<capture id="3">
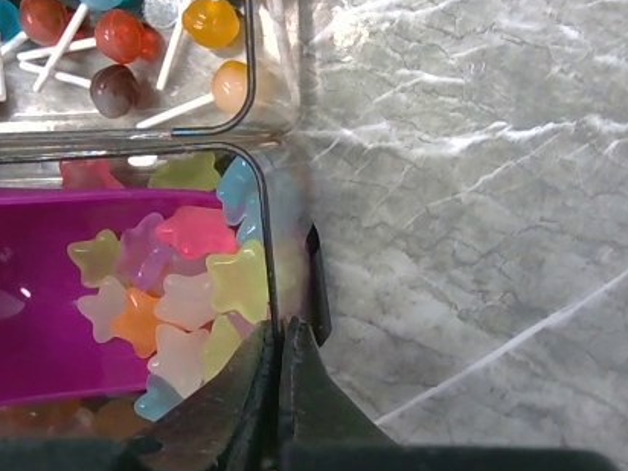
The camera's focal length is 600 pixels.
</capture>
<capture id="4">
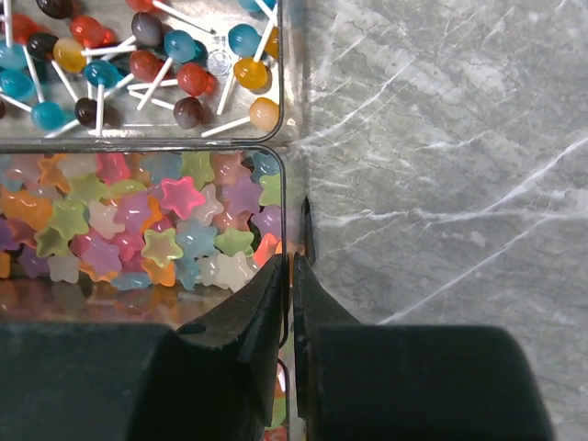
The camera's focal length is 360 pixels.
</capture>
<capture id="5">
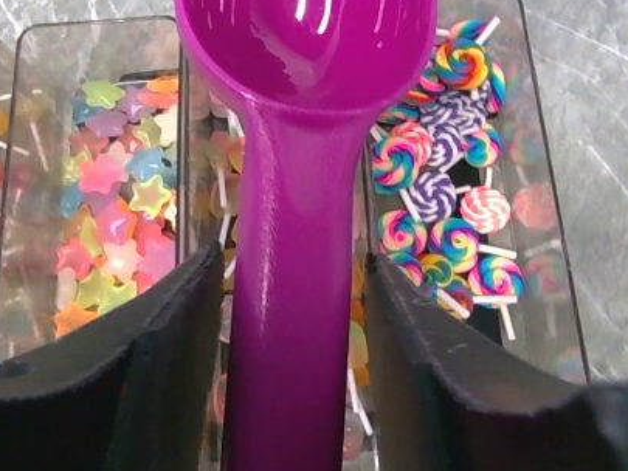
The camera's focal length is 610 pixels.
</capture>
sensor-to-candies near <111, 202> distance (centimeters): 30
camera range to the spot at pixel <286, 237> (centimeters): 13
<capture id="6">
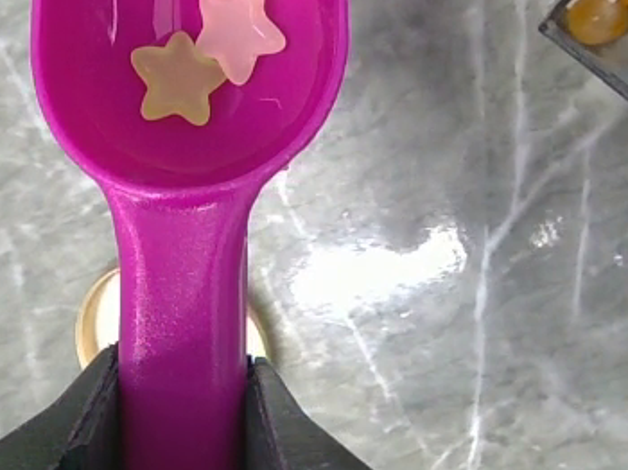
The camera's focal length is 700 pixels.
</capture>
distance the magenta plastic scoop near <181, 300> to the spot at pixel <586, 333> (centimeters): 17
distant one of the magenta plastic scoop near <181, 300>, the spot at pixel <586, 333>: spot at pixel <586, 333>
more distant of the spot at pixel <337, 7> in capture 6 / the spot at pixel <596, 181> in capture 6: spot at pixel <596, 181> in capture 6
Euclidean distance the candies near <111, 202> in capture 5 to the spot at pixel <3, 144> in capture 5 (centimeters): 8
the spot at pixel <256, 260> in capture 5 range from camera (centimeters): 13
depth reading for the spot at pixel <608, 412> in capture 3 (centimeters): 18
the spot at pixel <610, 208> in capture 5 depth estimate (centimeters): 31
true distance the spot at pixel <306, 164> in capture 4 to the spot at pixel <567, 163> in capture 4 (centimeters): 12
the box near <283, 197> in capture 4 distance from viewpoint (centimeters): 16
